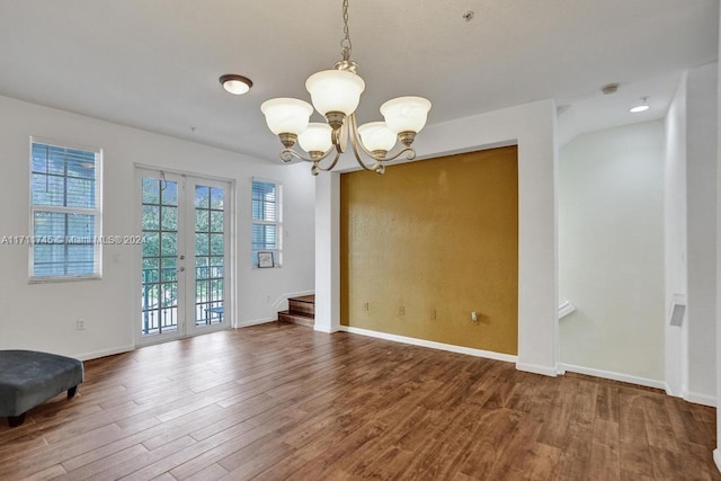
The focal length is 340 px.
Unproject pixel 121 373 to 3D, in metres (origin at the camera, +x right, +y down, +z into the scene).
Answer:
(-2.50, 1.39, 3.58)

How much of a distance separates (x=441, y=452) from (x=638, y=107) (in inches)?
162

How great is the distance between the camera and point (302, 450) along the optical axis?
223 centimetres

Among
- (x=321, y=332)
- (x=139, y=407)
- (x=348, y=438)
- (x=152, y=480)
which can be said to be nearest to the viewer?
(x=152, y=480)

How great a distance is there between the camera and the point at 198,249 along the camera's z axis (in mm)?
5191

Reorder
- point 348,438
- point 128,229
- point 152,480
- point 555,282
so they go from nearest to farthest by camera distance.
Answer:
point 152,480 < point 348,438 < point 555,282 < point 128,229

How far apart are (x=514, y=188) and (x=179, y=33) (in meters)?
3.47

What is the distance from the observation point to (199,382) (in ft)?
11.0

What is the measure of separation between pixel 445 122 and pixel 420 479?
365 centimetres

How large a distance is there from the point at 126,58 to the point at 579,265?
5.66m

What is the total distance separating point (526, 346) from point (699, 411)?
132 centimetres

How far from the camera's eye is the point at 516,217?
388cm

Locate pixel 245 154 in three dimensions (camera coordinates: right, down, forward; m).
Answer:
(-1.92, -1.42, 5.70)

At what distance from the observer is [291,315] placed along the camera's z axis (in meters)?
6.05

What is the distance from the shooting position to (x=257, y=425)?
2.54 m

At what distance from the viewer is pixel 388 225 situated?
4945mm

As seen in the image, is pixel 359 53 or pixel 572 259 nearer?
pixel 359 53

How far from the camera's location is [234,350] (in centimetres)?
433

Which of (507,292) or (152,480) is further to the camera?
(507,292)

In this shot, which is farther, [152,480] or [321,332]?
[321,332]

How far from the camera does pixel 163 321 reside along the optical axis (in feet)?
15.8

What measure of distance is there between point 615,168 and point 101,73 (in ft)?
19.2

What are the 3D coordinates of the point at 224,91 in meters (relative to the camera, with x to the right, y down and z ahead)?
(-1.31, -1.44, 3.32)
